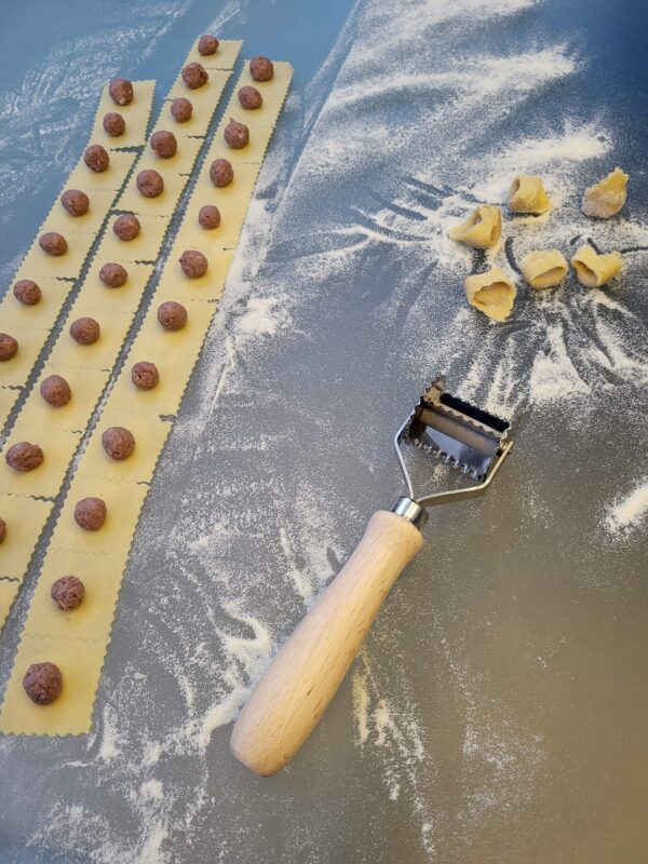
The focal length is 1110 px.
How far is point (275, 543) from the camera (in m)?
0.519
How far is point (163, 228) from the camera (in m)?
0.631
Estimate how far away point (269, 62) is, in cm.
69.3
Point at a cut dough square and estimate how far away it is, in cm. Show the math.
Pixel: (92, 602)
Edges: (39, 635), (118, 552)
Size in pixels = √((118 - 39)² + (635 - 552)²) = 115 px
True size ≈ 5.2 cm
Depth = focal length × true size / size in pixels = 1110 × 5.2 / 115 = 50.2 cm
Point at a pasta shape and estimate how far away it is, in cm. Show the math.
Pixel: (491, 293)
Edges: (474, 275), (510, 313)
Size in pixels = √((510 - 474)² + (313 - 275)²) = 52 px
True size ≈ 2.7 cm
Depth = focal length × true size / size in pixels = 1110 × 2.7 / 52 = 57.6 cm
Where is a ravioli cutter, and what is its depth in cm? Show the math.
Pixel: (366, 581)
Edges: (250, 766), (476, 409)
Size in pixels = √((476 - 250)² + (766 - 409)²) = 423 px
True size ≈ 17.1 cm
Depth = focal length × true size / size in pixels = 1110 × 17.1 / 423 = 44.9 cm
